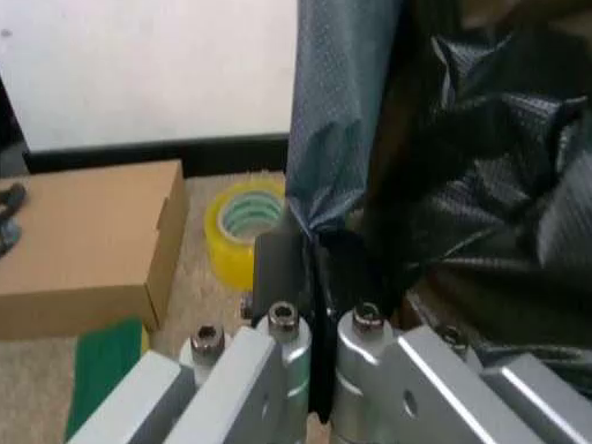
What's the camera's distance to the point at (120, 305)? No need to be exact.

~38 centimeters

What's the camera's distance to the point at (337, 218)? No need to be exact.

~12 centimeters

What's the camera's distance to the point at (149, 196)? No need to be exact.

~46 centimeters

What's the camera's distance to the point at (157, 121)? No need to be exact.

~55 centimeters

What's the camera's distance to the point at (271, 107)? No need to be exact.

~54 centimeters

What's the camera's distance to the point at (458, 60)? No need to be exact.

~12 centimeters

